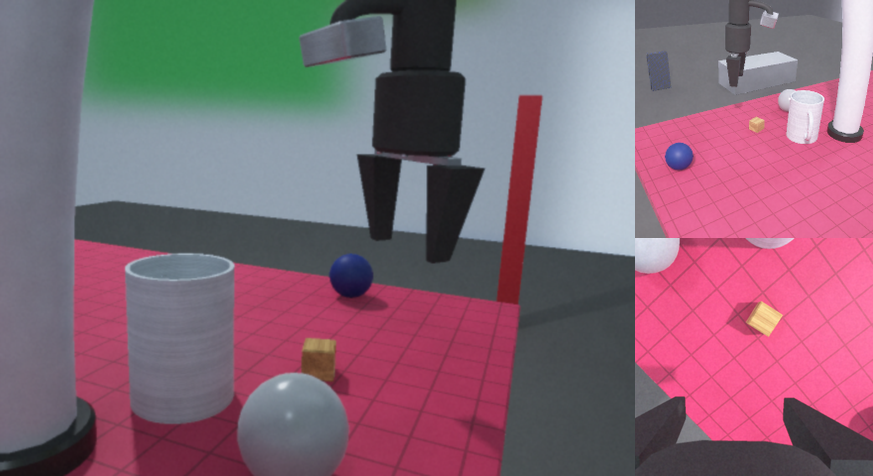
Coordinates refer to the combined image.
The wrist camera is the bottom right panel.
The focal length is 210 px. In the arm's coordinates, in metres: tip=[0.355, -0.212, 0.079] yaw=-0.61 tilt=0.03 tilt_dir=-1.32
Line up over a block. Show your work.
Block: pixel (764, 318)
Going straight down, the gripper lands at: (732, 366)
Offset right in the image ≈ 0.034 m
Offset up in the image ≈ 0.061 m
Image right, in the arm's axes = (cos(yaw), sin(yaw)) = (cos(-0.61), sin(-0.61)) = (0.820, -0.573)
Image up, in the arm's axes = (-sin(yaw), cos(yaw)) = (0.573, 0.820)
Move = offset right × image right + offset up × image up = 0.034 × (0.820, -0.573) + 0.061 × (0.573, 0.820) = (0.063, 0.031) m
Target = tip + move = (0.355, -0.212) + (0.063, 0.031) = (0.418, -0.181) m
Distance to move = √(0.063² + 0.031²) = 0.070 m
Lined up before the move (within 0.02 m)? 0.070 ≥ 0.02, so no
